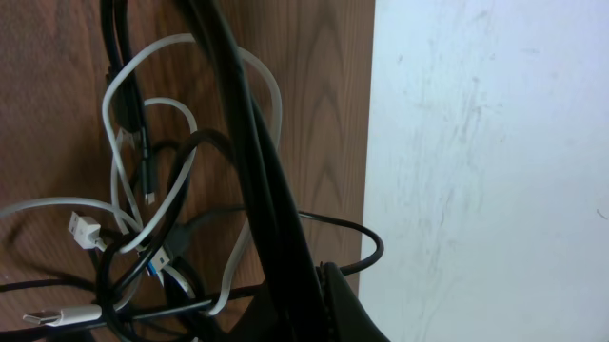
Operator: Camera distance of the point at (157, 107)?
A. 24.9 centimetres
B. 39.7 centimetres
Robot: A
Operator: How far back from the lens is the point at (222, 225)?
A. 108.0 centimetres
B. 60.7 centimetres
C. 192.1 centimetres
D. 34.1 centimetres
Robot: D
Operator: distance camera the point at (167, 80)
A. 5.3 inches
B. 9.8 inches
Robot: B
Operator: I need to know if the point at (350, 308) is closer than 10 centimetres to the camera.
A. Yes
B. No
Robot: A
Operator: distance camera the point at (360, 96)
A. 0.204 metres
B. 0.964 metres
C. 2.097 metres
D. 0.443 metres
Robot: D
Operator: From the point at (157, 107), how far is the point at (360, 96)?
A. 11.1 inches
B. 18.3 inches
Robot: A
